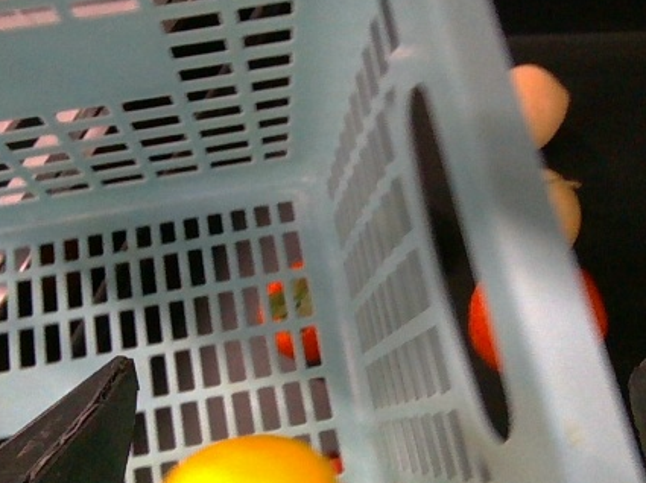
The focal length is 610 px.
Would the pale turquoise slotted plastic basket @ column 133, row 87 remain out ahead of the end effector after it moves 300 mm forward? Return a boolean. False
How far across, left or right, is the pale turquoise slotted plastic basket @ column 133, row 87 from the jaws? Left: 9.5 cm
